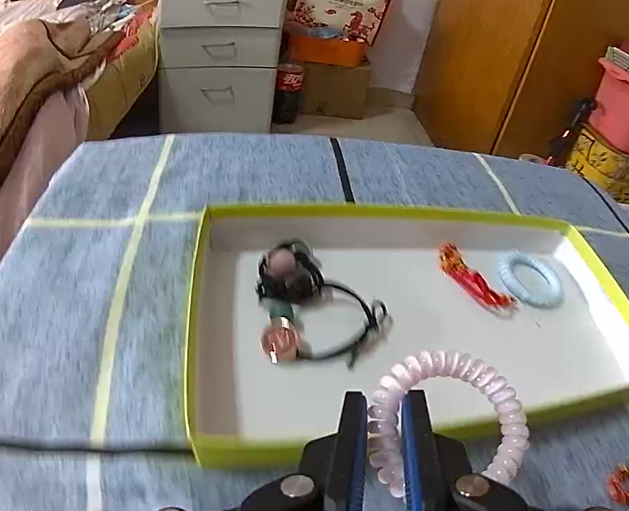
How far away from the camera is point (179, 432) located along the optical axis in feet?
0.58

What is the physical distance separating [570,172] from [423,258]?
0.30m

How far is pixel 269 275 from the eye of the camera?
24.4 cm

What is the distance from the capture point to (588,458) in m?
0.18

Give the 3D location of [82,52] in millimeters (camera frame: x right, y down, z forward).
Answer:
(-640, -548, 905)

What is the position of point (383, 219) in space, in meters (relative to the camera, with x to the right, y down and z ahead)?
(0.045, -0.024, 0.275)

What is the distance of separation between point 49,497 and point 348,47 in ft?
5.20

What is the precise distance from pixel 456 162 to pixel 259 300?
26.2cm

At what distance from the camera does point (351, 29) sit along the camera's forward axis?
1.43m

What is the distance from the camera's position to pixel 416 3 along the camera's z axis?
4.915 ft

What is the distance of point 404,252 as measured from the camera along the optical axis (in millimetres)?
285

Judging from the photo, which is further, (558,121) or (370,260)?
(558,121)

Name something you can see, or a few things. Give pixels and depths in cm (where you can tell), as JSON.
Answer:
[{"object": "light blue spiral bracelet", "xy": [531, 280]}, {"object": "green-edged white tray", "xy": [615, 393], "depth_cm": 18.1}, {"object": "pale pink spiral bracelet", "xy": [456, 365]}, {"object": "red knotted ornament", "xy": [474, 280], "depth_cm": 25.8}, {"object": "blue checked cloth", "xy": [47, 303], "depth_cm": 21.9}]

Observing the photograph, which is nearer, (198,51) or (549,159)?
(549,159)

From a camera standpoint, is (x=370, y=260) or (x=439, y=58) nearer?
(x=370, y=260)

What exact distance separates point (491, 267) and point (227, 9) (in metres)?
1.15

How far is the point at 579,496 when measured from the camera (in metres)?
0.16

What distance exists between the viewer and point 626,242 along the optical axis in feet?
1.14
